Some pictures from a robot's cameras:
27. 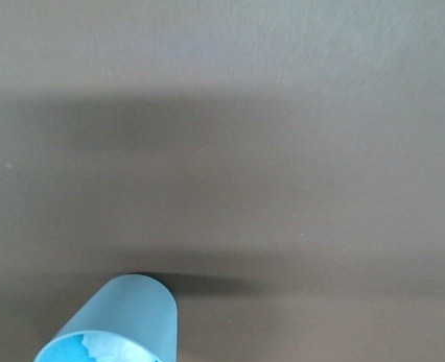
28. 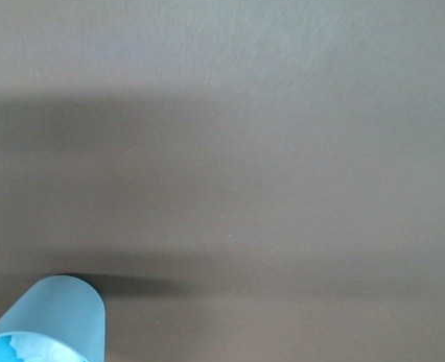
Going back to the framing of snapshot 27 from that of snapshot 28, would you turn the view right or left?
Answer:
Left
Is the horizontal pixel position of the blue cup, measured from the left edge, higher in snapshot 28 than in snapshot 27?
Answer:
No
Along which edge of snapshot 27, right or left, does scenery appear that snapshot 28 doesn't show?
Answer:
Left
